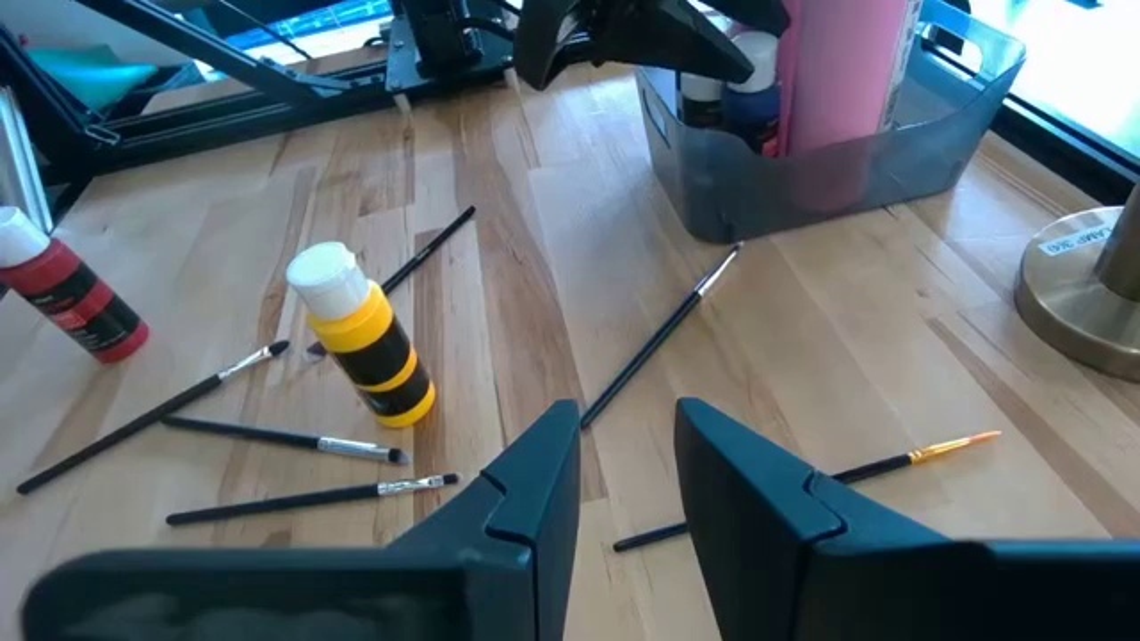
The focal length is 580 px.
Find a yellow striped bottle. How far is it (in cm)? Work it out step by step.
Position in the image: (353, 323)
Edges: (331, 355), (392, 314)
Span in the image = √((392 − 331)² + (355 − 314)²) = 73 px
Physical span ≈ 3.2 cm
Distance = focal length × physical span / span in the image = 580 × 3.2 / 73 = 25.4 cm
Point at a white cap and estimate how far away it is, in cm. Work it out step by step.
Position in the image: (326, 276)
Edges: (307, 249), (352, 312)
Span in the image = √((352 − 307)² + (312 − 249)²) = 77 px
Physical span ≈ 3.2 cm
Distance = focal length × physical span / span in the image = 580 × 3.2 / 77 = 24.1 cm
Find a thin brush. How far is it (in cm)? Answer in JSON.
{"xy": [271, 349], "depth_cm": 34.3}
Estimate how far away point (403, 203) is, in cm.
43.9
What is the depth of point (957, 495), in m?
0.23
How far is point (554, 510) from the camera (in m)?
0.07
